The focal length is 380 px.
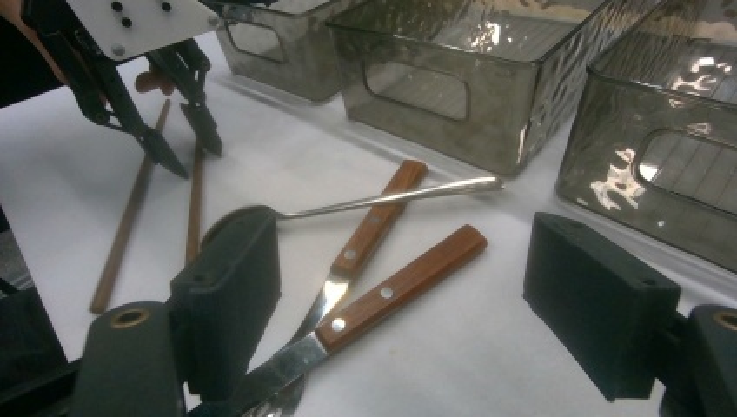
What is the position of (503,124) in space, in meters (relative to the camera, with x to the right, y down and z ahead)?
(0.076, -0.048, 0.213)

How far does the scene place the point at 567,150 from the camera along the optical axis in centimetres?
19.9

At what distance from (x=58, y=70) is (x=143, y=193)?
0.305ft

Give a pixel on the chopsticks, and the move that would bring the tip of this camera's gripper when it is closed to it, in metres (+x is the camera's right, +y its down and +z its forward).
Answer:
(122, 235), offset (-0.171, 0.011, 0.136)

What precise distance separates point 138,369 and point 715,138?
7.82 inches

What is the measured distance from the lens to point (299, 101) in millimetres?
345

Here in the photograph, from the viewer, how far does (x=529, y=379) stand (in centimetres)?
15.5

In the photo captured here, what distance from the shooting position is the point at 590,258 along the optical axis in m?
0.076

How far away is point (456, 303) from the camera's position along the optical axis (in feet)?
0.604

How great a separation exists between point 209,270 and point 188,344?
0.044 ft

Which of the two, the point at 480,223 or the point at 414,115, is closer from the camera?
the point at 480,223

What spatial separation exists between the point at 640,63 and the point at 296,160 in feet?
0.768

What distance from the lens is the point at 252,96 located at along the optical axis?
36.4 centimetres

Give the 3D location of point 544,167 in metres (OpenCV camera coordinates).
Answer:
(0.114, -0.026, 0.242)

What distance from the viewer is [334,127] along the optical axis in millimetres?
308

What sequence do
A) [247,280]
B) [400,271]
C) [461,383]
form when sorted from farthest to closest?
[400,271] → [461,383] → [247,280]

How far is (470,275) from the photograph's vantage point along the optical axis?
0.194 m

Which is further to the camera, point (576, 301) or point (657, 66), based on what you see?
point (657, 66)
